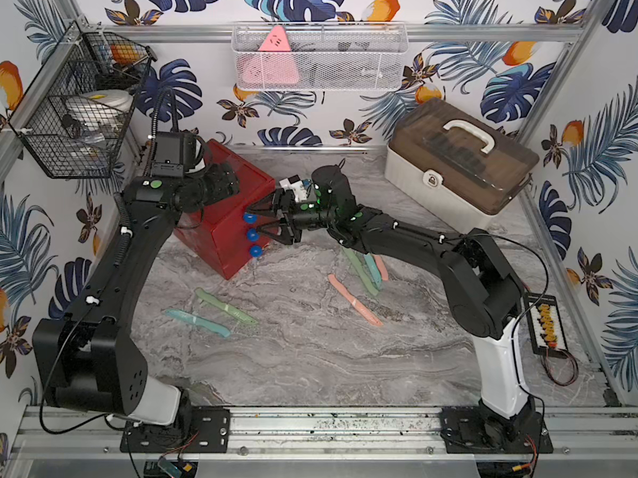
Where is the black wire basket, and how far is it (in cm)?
(74, 121), 84.2 cm
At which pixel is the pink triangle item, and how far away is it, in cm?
(273, 68), 89.4 cm
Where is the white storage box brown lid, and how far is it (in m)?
(440, 148), 0.946 m
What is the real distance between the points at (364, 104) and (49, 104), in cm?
77.3
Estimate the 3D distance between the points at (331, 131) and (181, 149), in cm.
68.1
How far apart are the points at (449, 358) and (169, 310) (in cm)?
63.0
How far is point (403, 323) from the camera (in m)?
0.90
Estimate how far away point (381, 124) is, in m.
1.22
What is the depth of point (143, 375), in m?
0.49
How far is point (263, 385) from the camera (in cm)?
81.8
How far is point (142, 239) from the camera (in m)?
0.51
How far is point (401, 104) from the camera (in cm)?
115.2
